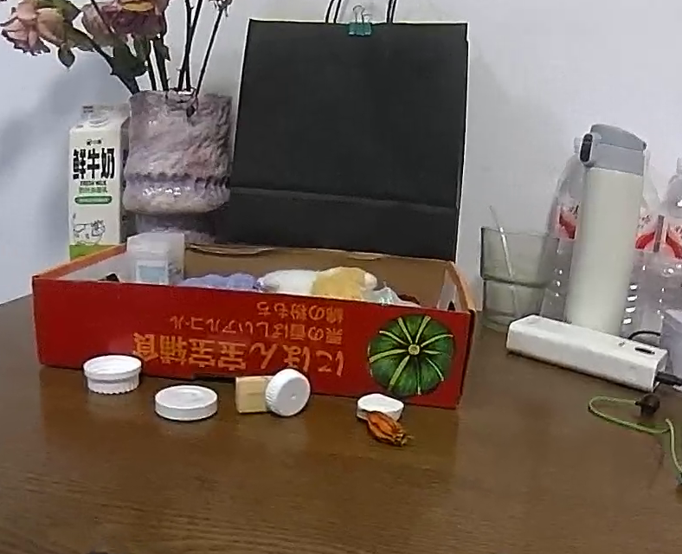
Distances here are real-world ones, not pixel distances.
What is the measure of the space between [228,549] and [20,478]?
0.13 meters

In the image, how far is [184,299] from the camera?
0.45 meters

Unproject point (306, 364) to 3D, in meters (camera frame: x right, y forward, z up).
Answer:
(-0.024, 0.451, -0.062)

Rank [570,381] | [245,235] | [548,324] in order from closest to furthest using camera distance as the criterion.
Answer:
[570,381] → [548,324] → [245,235]

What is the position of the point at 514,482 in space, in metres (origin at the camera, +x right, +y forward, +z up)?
(0.100, 0.344, -0.114)

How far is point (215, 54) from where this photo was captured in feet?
2.70

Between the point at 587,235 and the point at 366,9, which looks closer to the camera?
the point at 587,235

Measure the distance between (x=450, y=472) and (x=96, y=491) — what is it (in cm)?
19.7

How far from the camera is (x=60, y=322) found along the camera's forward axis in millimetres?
462

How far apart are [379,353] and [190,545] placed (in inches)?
8.47

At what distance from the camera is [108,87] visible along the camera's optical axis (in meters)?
0.88

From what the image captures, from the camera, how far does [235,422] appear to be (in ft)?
1.30

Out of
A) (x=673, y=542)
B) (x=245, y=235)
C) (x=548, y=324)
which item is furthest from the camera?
(x=245, y=235)

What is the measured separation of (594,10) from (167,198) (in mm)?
570

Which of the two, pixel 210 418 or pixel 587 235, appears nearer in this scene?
pixel 210 418

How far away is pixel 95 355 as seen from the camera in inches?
18.34

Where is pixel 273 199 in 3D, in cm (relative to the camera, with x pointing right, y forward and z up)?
(-7.5, 72.7, 8.9)

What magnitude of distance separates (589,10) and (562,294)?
36.1 centimetres

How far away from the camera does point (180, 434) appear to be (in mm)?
374

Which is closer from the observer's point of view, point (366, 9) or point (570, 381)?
point (570, 381)

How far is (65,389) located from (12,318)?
0.23 metres

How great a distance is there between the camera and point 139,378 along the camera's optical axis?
461 mm

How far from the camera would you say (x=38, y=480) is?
0.987 feet
